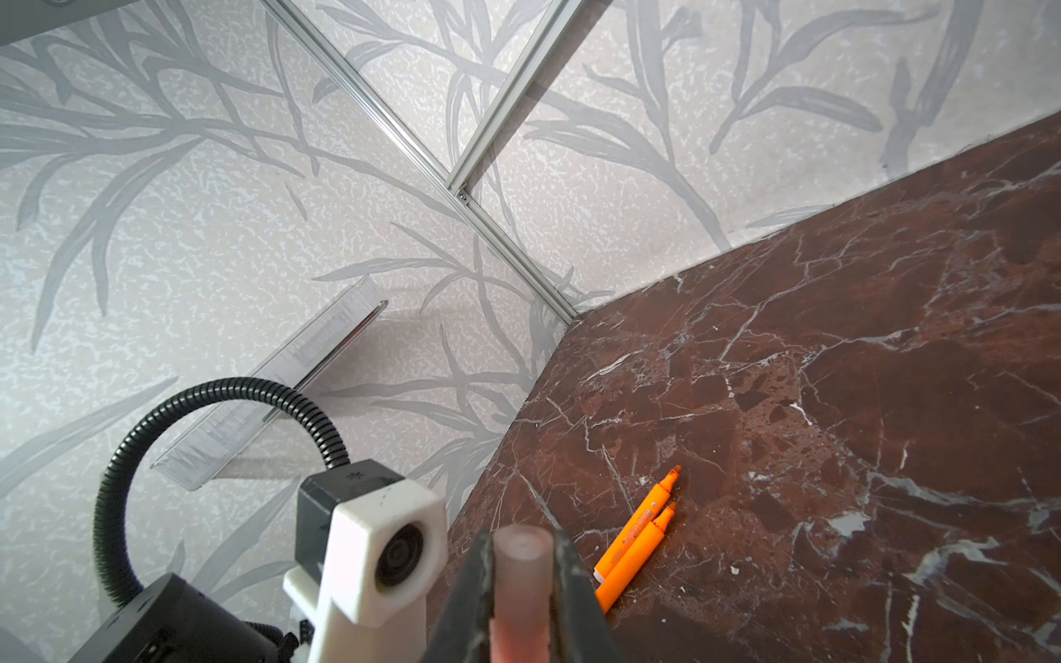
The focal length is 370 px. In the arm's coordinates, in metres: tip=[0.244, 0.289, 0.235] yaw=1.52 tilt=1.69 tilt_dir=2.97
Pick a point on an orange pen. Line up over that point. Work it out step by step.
Orange pen: at (657, 498)
Where the gripper would land: below the image
Error right in the image ≈ -0.022 m
Error up in the image ≈ 0.213 m
Image right, in the arm's axes = (cos(yaw), sin(yaw)) = (cos(1.52), sin(1.52)) = (0.051, 0.999)
Image up, in the arm's axes = (-sin(yaw), cos(yaw)) = (-0.999, 0.051)
Move = error right × image right + error up × image up = -0.022 × (0.051, 0.999) + 0.213 × (-0.999, 0.051) = (-0.214, -0.011) m
Target = tip + move = (0.244, 0.289) + (-0.214, -0.011) = (0.030, 0.278) m
Distance to move = √((-0.214)² + (-0.011)²) = 0.214 m
Lined up already (within 0.02 m)? 0.214 ≥ 0.02, so no
